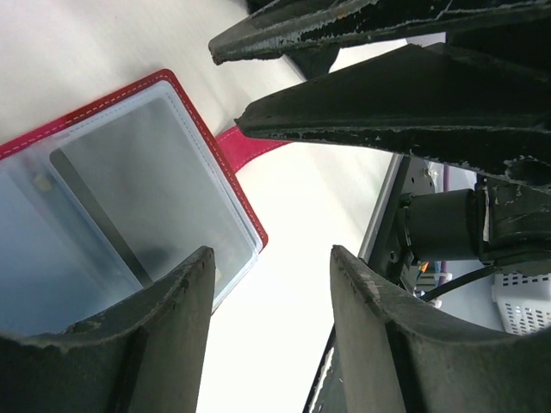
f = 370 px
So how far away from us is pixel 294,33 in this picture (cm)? 9 cm
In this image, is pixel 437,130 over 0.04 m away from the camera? yep
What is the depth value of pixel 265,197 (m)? 0.22 m
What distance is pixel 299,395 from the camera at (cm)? 22 cm
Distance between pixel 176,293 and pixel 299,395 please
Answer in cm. 16 cm
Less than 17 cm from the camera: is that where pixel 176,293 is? yep
